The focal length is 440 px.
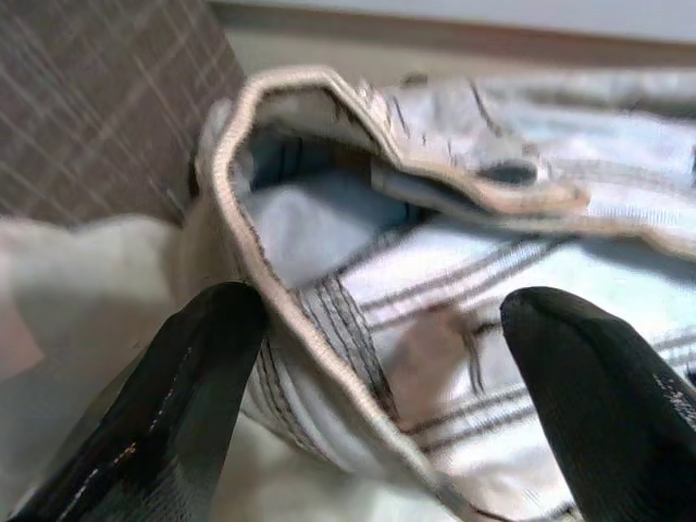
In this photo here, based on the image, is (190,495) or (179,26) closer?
(190,495)

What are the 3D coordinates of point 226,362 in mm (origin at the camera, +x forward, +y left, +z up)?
(81, 23, -19)

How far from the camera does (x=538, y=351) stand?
0.089m

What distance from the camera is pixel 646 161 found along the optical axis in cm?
15.8

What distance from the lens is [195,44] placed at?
0.283 metres

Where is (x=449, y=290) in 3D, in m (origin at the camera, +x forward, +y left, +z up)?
(0.123, -0.027, -0.008)

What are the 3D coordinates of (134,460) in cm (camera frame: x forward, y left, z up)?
(5.7, 2.8, -2.6)

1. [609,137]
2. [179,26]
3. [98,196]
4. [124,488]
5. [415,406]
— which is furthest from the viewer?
[179,26]

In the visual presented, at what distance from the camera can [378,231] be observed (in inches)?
5.31

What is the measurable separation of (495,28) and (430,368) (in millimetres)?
318

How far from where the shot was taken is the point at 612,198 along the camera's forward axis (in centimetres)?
13.4

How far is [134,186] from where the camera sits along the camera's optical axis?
24.2 cm

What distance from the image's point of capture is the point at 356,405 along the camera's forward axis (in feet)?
0.299

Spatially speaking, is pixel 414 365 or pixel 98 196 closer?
pixel 414 365

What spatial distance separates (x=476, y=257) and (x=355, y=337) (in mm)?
42

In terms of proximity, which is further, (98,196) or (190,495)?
(98,196)

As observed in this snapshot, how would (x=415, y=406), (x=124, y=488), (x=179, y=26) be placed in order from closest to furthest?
1. (x=124, y=488)
2. (x=415, y=406)
3. (x=179, y=26)

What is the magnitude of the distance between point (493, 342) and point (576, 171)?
0.071m

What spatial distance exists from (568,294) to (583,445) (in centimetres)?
3.1

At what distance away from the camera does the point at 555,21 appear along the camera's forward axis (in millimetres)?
318

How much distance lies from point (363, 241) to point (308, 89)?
0.051 meters

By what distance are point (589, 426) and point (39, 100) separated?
24.6cm

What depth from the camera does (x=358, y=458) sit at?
10.4 centimetres
